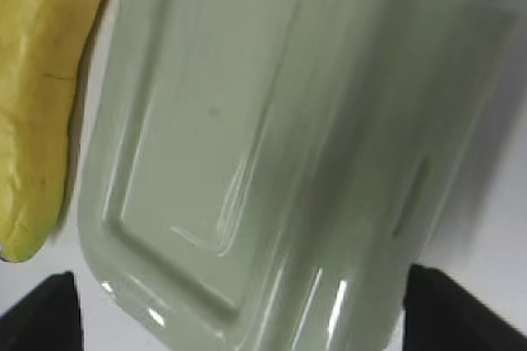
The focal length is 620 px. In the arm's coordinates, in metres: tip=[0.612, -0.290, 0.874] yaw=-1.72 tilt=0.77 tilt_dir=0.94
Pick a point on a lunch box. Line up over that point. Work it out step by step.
Lunch box: pixel (269, 129)
Going straight down, the gripper lands at: (332, 279)
Error right in the picture ≈ -0.014 m
Error up in the picture ≈ 0.035 m
Picture right, in the arm's axes = (cos(yaw), sin(yaw)) = (cos(-1.72), sin(-1.72)) = (-0.149, -0.989)
Picture up, in the arm's axes = (-sin(yaw), cos(yaw)) = (0.989, -0.149)
Move = error right · picture right + error up · picture up = -0.014 · (-0.149, -0.989) + 0.035 · (0.989, -0.149) = (0.037, 0.009) m
Target = tip + move = (0.612, -0.290) + (0.037, 0.009) = (0.649, -0.281) m
Length of the move = √(0.037² + 0.009²) = 0.038 m
Lined up to begin with (within 0.02 m)? 0.038 ≥ 0.02, so no
